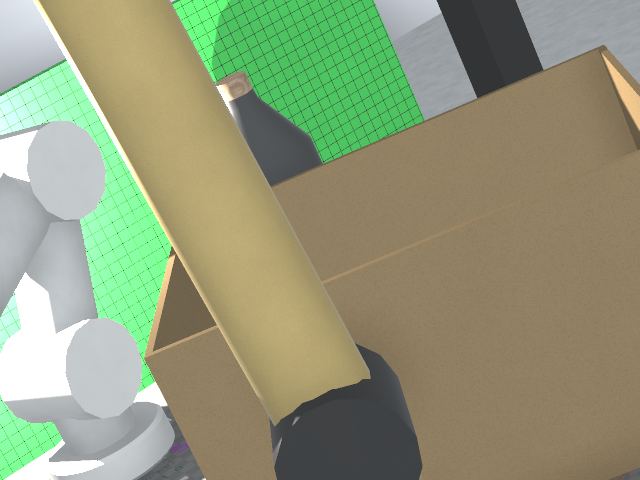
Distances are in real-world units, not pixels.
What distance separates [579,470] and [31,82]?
0.763 m

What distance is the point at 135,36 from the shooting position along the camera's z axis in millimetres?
928

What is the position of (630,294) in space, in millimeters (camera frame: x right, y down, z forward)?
(215, 38, 1101)

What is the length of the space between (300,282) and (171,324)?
240 mm

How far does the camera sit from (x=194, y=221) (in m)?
0.964

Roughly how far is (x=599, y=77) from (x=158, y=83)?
53.4cm

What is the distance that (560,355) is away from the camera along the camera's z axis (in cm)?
111.5

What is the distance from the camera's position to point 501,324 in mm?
1107

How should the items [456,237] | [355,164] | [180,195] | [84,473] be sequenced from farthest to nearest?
[84,473] → [355,164] → [456,237] → [180,195]

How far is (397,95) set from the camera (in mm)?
1852

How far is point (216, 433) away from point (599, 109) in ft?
1.512

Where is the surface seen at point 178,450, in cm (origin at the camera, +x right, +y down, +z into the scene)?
(-13.6, 20.2, 152.7)

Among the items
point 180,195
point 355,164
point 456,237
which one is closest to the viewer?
point 180,195

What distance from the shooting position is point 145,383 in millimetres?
1722

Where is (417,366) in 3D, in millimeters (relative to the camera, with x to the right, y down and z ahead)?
(68, 89, 1116)

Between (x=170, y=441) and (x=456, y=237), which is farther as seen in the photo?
(x=170, y=441)

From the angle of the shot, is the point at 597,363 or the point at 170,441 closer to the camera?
the point at 597,363

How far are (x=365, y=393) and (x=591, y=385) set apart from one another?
206mm

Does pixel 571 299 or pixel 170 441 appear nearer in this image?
pixel 571 299

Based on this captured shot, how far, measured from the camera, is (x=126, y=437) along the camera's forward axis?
151.5cm

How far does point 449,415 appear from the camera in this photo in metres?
1.128

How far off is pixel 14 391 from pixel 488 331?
57.8 centimetres

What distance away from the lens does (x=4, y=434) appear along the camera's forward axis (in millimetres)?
1648
